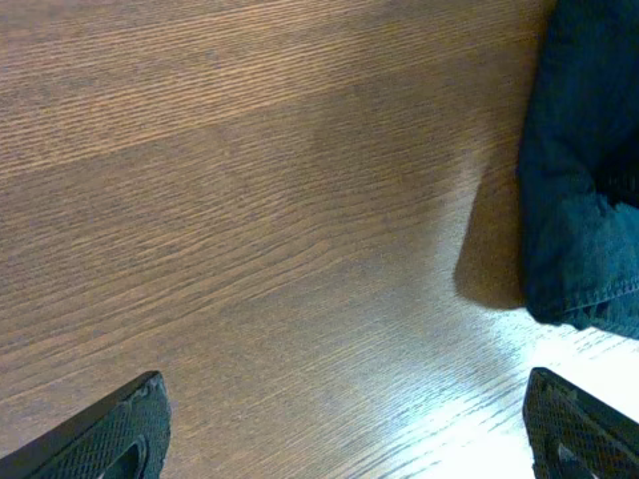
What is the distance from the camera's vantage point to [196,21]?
0.830 ft

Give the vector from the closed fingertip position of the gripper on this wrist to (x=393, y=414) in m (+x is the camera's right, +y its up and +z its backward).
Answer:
(0.045, -0.087, -0.199)

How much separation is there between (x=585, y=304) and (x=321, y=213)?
18.7 cm

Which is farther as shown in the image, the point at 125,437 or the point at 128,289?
the point at 128,289

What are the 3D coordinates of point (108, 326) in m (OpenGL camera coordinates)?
(-0.114, -0.047, -0.242)

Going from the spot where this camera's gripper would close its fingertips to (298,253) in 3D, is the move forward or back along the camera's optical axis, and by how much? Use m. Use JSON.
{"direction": "forward", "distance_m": 0.178}

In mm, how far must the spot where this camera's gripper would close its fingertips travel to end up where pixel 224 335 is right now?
178

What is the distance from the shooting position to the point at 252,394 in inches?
10.47

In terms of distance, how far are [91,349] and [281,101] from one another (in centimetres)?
17.7

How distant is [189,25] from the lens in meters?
0.252

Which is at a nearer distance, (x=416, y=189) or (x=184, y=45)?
(x=184, y=45)

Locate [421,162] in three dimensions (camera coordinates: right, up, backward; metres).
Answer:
(0.072, 0.053, -0.298)

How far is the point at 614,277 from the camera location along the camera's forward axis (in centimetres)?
27.9

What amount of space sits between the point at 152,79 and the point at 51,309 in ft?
0.442

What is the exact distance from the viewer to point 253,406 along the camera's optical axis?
0.872ft

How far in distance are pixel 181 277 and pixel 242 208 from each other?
5.3 centimetres

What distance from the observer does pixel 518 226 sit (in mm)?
324

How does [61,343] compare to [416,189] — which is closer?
[61,343]

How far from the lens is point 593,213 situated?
28.9 centimetres

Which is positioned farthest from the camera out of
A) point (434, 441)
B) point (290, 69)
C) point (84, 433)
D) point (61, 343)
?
point (434, 441)

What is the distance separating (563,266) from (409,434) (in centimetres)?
15.9

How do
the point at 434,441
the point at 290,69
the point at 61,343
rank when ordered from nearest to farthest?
1. the point at 61,343
2. the point at 290,69
3. the point at 434,441

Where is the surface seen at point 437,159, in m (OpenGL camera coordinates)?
(0.084, 0.057, -0.302)

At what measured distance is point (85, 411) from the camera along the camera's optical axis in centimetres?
7.6

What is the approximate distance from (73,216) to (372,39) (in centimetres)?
21.0

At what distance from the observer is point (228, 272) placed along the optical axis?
261mm

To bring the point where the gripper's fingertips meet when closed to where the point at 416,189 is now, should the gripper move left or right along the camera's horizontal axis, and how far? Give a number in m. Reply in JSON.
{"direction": "right", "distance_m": 0.061}
